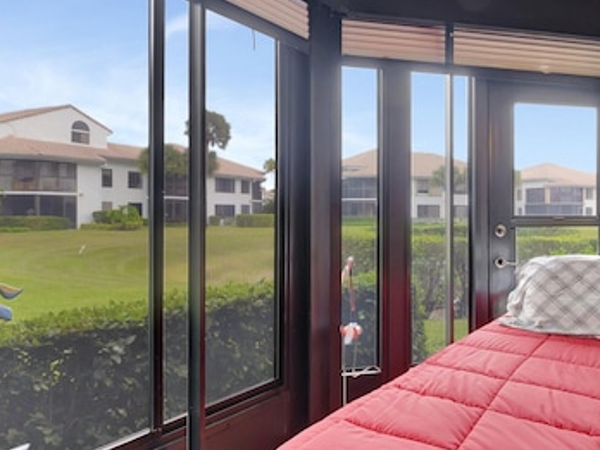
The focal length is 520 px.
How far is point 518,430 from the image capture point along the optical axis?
124 centimetres

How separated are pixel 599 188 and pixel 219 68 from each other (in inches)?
88.6

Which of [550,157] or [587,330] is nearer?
[587,330]

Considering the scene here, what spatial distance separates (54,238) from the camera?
1856 mm

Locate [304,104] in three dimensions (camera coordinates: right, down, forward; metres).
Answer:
(0.04, -0.60, 2.60)

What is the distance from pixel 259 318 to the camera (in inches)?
100

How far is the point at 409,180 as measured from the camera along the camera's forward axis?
9.33 ft

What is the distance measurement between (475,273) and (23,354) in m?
2.13

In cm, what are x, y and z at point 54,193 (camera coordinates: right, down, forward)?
(-77, -10, 186)

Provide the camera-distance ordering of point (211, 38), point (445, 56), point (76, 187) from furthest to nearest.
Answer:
point (445, 56) > point (211, 38) > point (76, 187)

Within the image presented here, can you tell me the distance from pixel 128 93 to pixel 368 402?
1385 mm

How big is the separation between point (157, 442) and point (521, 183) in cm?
226

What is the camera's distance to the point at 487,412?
1364 millimetres

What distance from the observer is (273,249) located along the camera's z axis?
8.48ft

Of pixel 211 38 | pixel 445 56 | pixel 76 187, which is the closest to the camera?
pixel 76 187

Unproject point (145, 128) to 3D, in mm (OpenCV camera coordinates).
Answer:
(-551, -360, 2066)

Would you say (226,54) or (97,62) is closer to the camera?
(97,62)

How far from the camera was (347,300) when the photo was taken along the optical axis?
2.81 m

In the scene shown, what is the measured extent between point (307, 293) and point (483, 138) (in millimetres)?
1353

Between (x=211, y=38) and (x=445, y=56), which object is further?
(x=445, y=56)

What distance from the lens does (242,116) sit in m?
2.42

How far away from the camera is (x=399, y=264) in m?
2.82

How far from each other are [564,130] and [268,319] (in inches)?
80.2
